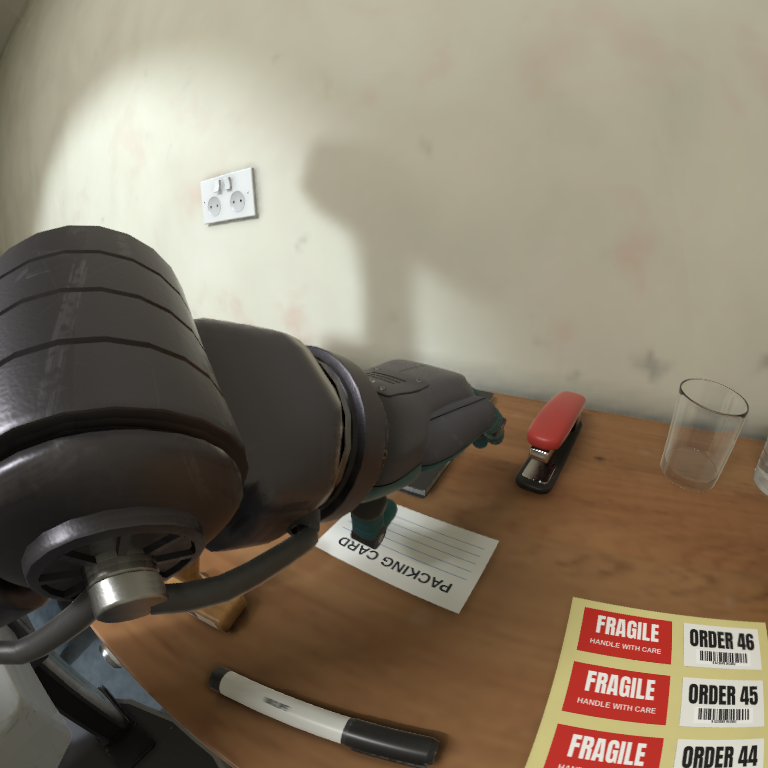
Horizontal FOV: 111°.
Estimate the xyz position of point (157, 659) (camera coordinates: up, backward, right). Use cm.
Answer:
(-18.6, -19.0, -15.3)

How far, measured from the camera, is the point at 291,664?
200 mm

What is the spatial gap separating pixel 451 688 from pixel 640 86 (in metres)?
0.58

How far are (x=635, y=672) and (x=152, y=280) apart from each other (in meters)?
0.30

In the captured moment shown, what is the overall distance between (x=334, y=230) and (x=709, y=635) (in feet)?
2.07

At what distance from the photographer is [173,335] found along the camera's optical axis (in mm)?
68

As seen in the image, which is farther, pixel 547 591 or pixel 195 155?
pixel 195 155

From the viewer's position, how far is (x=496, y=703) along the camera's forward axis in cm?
16.9

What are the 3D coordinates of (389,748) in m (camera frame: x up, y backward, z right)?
(-0.183, -0.139, 0.003)

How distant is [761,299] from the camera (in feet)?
1.02

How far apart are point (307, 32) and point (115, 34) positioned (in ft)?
2.40

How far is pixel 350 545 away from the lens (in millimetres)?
294

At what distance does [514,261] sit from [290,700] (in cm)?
48.4

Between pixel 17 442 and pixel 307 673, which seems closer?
pixel 17 442

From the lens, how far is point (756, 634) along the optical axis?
151 mm

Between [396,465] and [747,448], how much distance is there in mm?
496

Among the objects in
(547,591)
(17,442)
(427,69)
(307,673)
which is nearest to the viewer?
(17,442)

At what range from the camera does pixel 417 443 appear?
0.504 feet

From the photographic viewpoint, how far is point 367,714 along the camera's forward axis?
0.17 meters

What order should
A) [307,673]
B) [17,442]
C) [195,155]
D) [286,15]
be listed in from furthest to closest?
[195,155]
[286,15]
[307,673]
[17,442]

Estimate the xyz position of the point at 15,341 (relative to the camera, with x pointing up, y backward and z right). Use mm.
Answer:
(7, -43, -59)

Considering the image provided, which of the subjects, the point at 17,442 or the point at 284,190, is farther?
the point at 284,190

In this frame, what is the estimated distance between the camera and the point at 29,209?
46.57 inches
